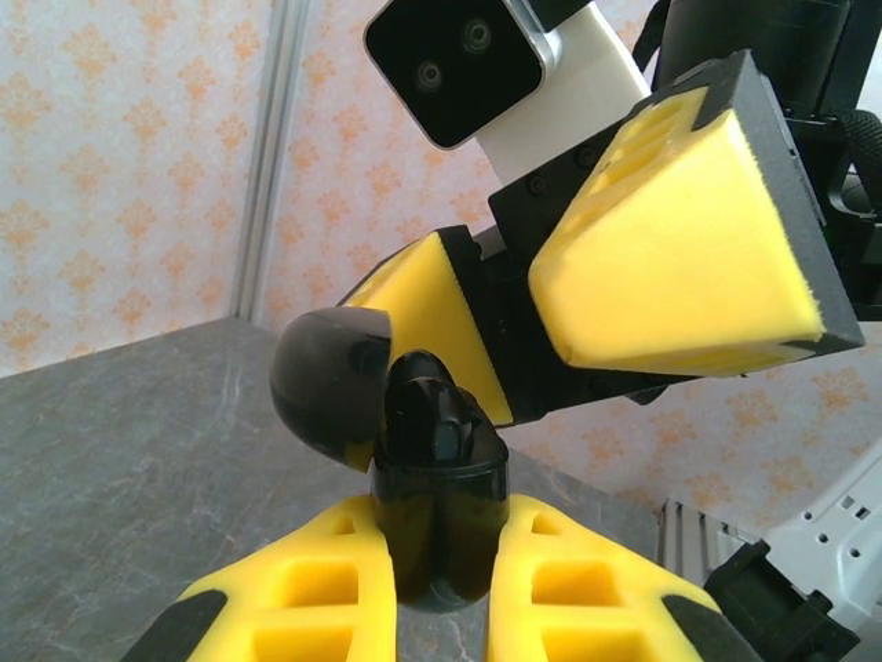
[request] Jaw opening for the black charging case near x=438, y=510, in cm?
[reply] 1.9 cm
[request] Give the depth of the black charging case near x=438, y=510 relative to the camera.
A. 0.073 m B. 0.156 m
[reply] A
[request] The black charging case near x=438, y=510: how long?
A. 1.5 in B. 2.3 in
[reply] A
